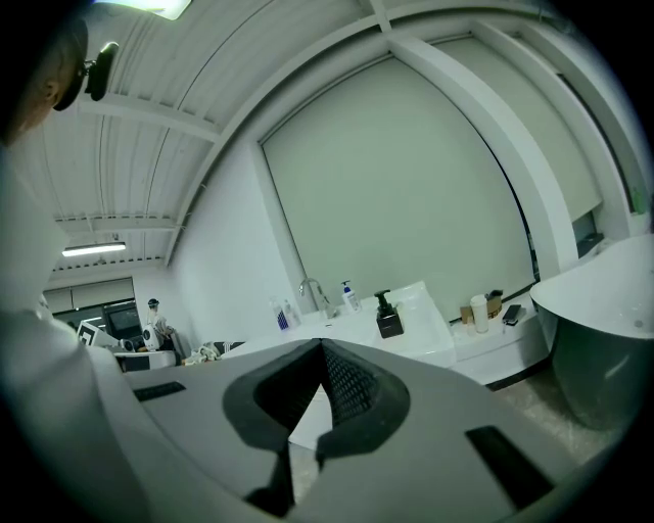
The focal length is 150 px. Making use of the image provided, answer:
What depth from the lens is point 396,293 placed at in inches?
27.21

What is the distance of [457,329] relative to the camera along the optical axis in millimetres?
657

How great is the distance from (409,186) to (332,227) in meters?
0.540

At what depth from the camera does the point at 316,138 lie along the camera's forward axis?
1.006 m

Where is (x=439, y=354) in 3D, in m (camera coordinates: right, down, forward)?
(0.216, 0.177, 0.226)

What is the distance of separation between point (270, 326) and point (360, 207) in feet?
3.595

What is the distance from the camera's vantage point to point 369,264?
93.6 cm

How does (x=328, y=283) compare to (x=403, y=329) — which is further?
(x=328, y=283)

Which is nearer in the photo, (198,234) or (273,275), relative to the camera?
(273,275)

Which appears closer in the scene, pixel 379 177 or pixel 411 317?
pixel 411 317

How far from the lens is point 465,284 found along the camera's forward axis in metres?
0.684

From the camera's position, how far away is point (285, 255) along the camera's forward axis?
106.0 cm

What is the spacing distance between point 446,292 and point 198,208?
105.38 inches

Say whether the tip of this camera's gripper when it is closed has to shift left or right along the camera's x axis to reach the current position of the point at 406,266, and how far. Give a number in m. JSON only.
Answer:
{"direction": "right", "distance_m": 0.472}

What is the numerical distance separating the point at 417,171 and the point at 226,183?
1.652 m

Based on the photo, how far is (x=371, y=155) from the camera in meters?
0.842

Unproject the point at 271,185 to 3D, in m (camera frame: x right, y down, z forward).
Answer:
(-0.470, -0.658, 1.202)

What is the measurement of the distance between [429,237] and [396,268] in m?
0.255

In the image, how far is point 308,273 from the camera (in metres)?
1.149

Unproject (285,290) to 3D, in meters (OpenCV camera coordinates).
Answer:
(-0.275, 0.195, 1.018)

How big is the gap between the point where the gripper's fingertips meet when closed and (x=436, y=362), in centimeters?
28.8

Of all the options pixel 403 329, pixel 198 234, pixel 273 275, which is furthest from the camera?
pixel 198 234

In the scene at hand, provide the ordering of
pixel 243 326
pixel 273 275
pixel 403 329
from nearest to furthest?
1. pixel 403 329
2. pixel 273 275
3. pixel 243 326

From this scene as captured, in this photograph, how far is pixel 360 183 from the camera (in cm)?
90.1

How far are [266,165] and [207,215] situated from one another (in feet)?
3.053

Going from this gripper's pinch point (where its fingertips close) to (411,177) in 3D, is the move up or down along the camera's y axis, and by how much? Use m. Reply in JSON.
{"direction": "up", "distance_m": 0.541}

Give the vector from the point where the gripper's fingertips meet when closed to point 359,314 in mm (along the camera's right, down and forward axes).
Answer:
(164, 195, 594)
